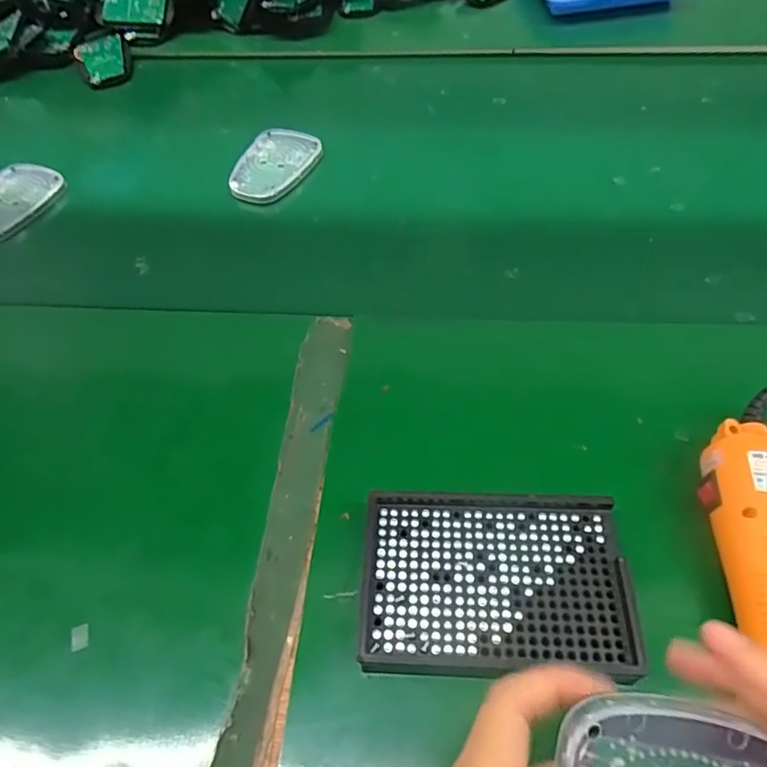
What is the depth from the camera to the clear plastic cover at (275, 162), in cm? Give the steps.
Opposite edges: (301, 132), (245, 202)
Physical span across the line of sight ≈ 8.7 cm
Span in pixels = √((301 - 245)² + (202 - 132)²) = 90 px
Focal length ≈ 570 px
Distance from the camera = focal length · physical span / span in pixels = 570 · 8.7 / 90 = 55.1 cm
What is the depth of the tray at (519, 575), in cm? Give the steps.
Opposite edges: (362, 583), (633, 594)
Physical span across the line of sight ≈ 14.5 cm
Span in pixels = √((633 - 362)² + (594 - 583)²) = 271 px
Distance from the camera = focal length · physical span / span in pixels = 570 · 14.5 / 271 = 30.5 cm
